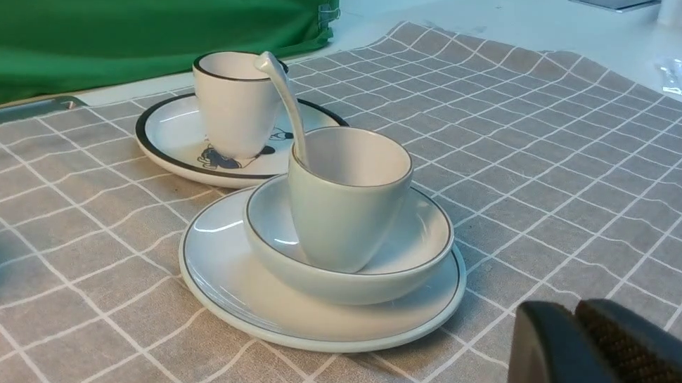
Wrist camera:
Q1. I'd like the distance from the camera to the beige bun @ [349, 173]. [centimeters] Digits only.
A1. beige bun not visible

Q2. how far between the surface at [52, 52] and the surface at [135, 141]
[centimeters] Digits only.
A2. 15.0

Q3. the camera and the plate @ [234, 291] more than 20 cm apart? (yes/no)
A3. yes

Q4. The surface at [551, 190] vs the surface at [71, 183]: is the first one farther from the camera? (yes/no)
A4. yes

